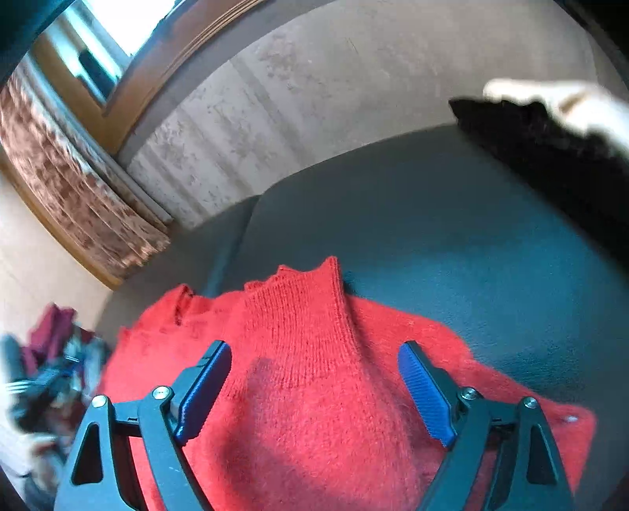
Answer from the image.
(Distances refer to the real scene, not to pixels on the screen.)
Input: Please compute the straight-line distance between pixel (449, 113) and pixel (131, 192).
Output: Close to 74.2 cm.
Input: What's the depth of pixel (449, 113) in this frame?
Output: Its depth is about 30.7 cm.
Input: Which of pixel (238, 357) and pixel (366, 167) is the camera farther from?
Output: Pixel (366, 167) is the farther one.
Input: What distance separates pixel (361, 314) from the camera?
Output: Depth: 14.9 cm.
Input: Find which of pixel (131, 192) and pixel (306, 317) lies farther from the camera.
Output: Pixel (131, 192) is the more distant one.
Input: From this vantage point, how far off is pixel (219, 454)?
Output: 10.3 cm from the camera.
